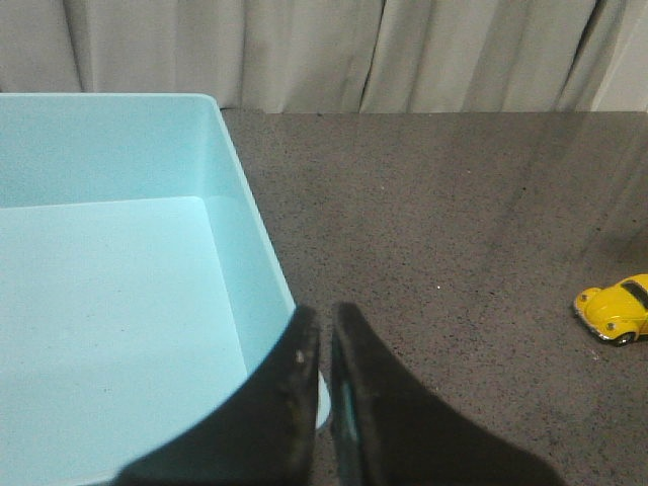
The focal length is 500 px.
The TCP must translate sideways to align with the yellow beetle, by 24 cm to the right.
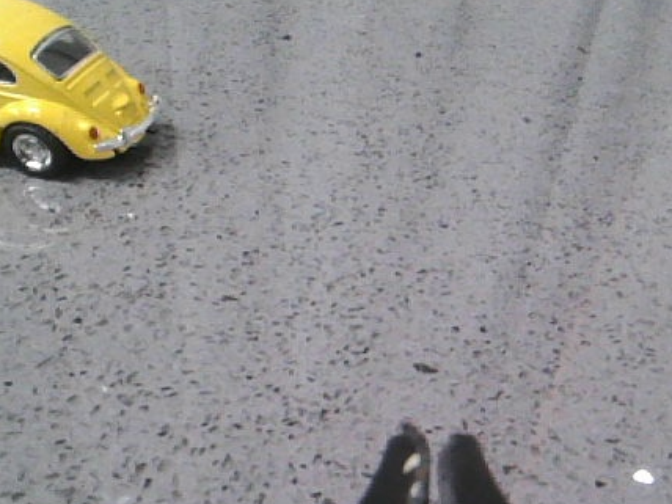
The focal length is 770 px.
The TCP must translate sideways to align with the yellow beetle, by 12 cm to the left.
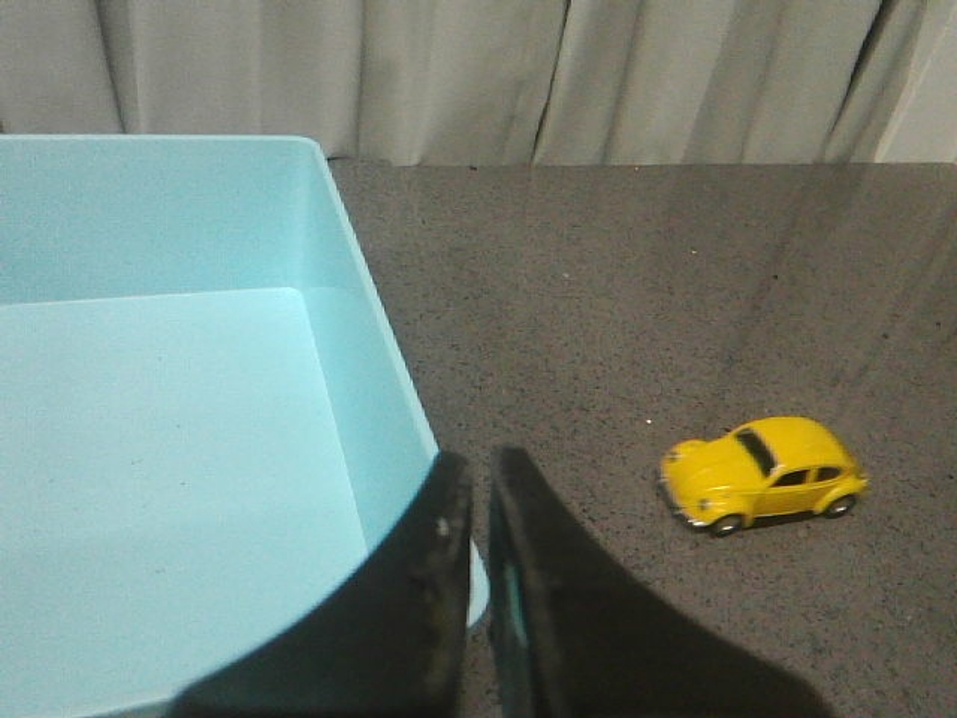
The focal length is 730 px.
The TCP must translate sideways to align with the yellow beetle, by 15 cm to the right.
